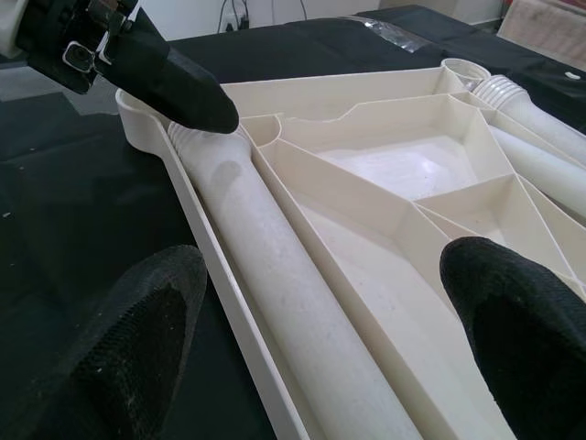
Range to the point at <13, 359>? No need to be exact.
It's about 18 centimetres away.
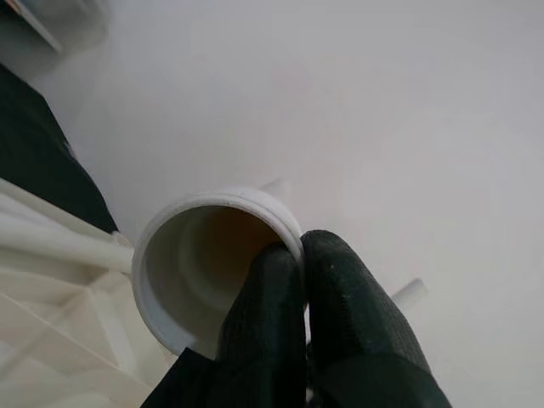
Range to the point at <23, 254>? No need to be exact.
It's about 37 centimetres away.
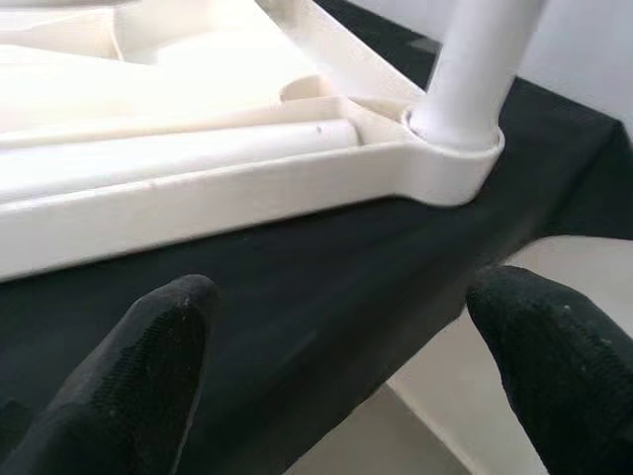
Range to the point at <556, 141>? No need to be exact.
It's about 34 centimetres away.
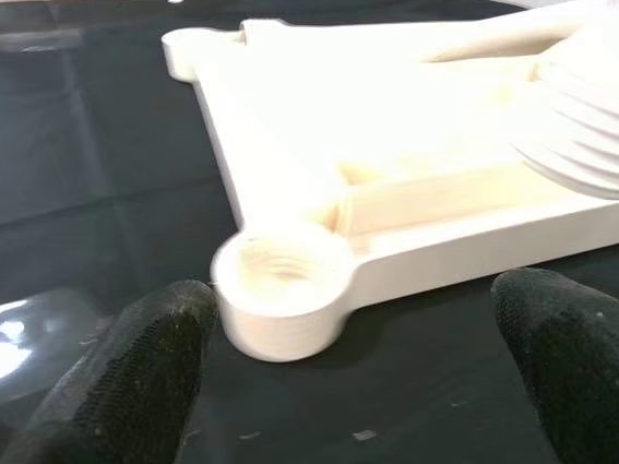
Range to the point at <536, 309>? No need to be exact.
It's about 8 centimetres away.
